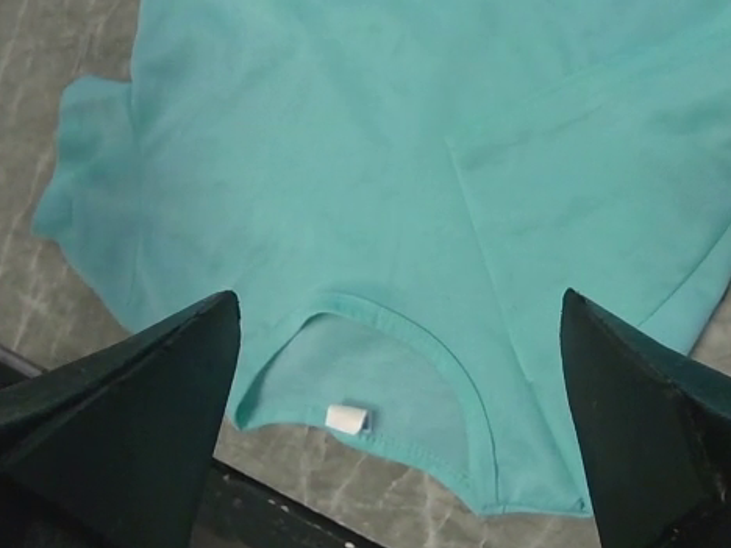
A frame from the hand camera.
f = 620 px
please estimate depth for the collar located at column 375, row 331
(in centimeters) 36.4 cm
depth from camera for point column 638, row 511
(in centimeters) 9.4 cm
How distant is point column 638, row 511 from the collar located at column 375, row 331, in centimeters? 27.2 cm
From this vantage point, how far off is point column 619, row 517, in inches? 4.1 in
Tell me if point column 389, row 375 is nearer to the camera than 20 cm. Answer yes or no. no
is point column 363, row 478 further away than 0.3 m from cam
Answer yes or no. yes
